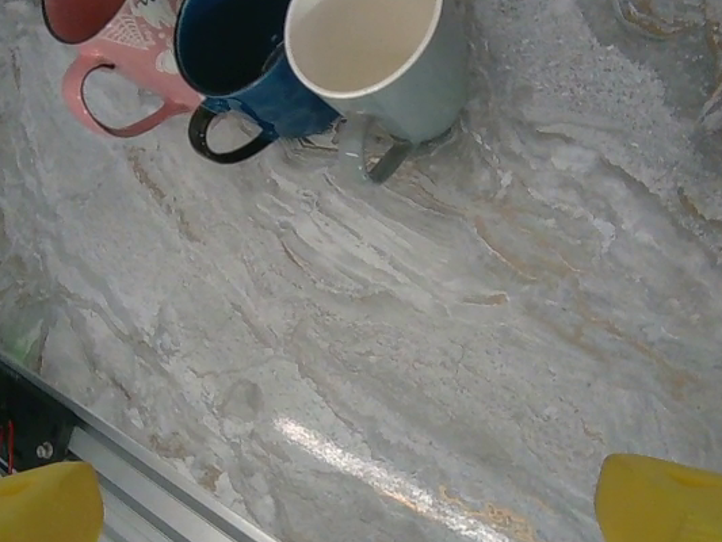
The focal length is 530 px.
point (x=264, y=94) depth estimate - 11.8 inches
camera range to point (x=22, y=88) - 20.5 inches
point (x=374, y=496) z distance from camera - 12.7 inches
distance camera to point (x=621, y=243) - 11.2 inches
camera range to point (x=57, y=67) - 19.7 inches
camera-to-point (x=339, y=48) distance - 11.0 inches
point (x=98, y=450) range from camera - 16.6 inches
